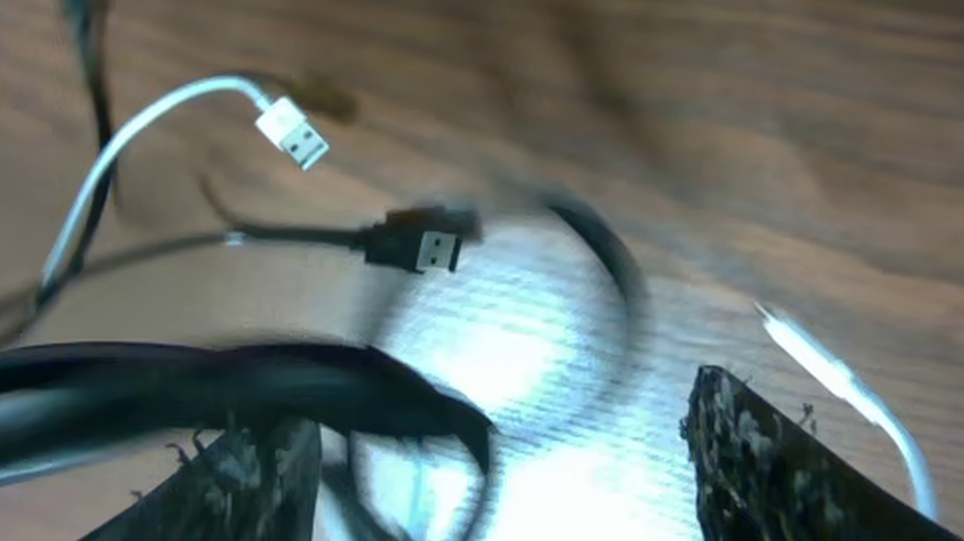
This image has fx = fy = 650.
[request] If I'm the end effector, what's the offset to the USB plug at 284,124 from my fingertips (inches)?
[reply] left: 3.0, up: 0.1, forward: 5.9
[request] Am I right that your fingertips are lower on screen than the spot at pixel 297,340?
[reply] yes
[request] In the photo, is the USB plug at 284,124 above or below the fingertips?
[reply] above
